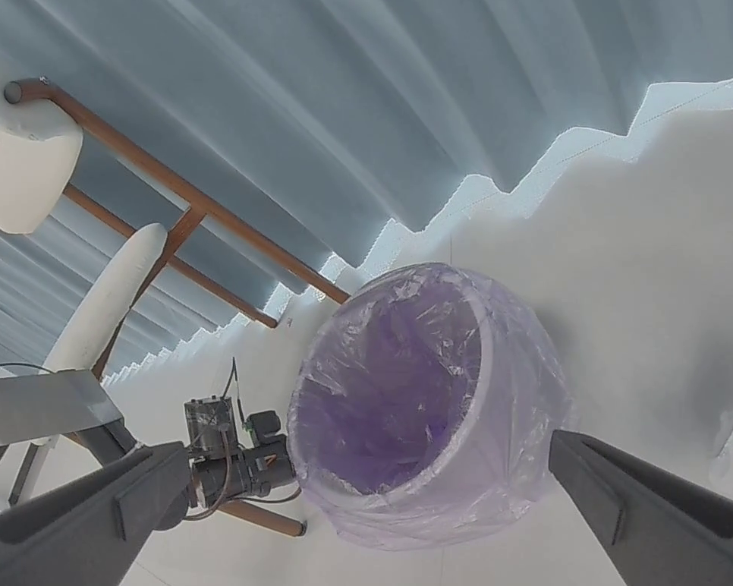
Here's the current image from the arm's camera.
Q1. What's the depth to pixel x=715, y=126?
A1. Around 428 mm.

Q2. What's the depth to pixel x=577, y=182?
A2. Around 589 mm.

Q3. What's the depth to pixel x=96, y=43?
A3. Around 504 mm.

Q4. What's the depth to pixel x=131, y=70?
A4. Around 546 mm.

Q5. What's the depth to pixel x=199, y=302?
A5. Around 1129 mm.

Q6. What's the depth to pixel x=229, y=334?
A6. Around 1221 mm.

